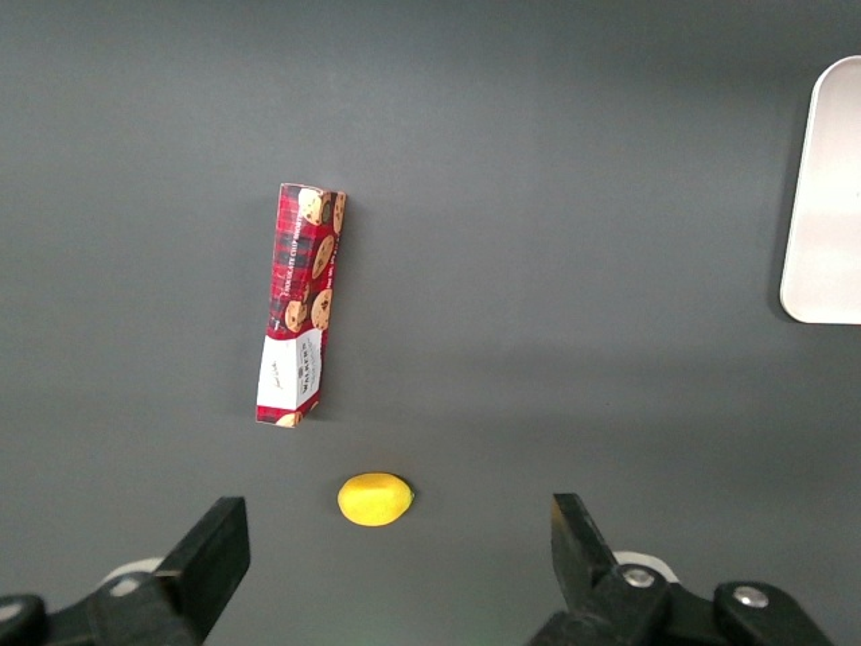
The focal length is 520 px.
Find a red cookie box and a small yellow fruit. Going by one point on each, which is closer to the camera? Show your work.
Red cookie box: pixel (299, 304), depth: about 48.6 cm
Small yellow fruit: pixel (373, 498), depth: about 56.1 cm
Depths: 48.6 < 56.1
Answer: red cookie box
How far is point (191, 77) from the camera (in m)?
0.51
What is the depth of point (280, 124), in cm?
51.9
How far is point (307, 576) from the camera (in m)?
0.62
